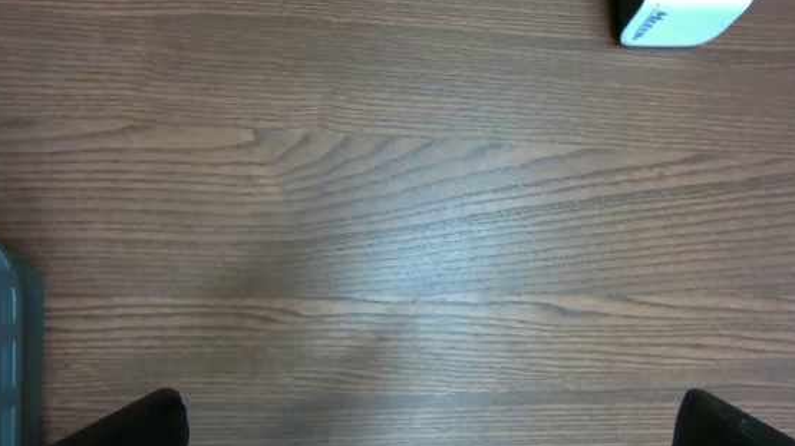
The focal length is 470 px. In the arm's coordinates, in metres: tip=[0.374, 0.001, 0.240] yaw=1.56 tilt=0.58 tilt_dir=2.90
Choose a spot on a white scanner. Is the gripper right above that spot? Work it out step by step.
White scanner: at (670, 19)
Where the gripper would land: (369, 334)
Gap right in the image: about 0.223 m
Gap up in the image: about 0.241 m
Image right, in the arm's axes = (cos(yaw), sin(yaw)) = (cos(1.56), sin(1.56)) = (0.011, 1.000)
Image up, in the arm's axes = (-sin(yaw), cos(yaw)) = (-1.000, 0.011)
Move = gap right * image right + gap up * image up = 0.223 * (0.011, 1.000) + 0.241 * (-1.000, 0.011) = (-0.239, 0.226) m
New position = tip + move = (0.374, 0.001) + (-0.239, 0.226) = (0.135, 0.227) m
Length of the move = sqrt((-0.239)^2 + 0.226^2) = 0.329 m
Lined up (within 0.02 m)? 0.329 >= 0.02, so no
